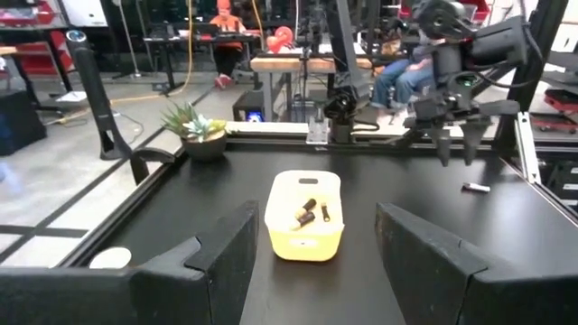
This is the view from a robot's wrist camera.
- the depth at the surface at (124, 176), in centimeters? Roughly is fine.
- 231cm
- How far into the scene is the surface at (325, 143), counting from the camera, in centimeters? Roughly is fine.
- 71cm
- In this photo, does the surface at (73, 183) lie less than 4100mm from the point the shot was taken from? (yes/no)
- yes
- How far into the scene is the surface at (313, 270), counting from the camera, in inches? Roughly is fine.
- 15in
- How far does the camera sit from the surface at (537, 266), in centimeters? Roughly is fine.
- 39cm
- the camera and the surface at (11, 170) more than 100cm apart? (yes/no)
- yes
